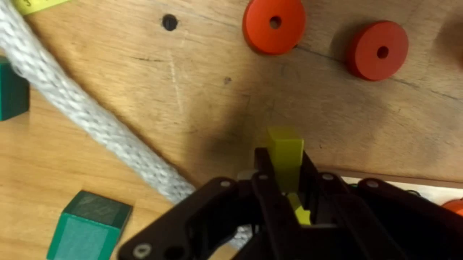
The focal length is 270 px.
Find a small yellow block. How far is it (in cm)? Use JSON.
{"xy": [287, 158], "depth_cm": 14.5}
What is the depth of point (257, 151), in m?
0.16
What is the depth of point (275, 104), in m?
0.17
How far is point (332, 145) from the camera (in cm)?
18.7
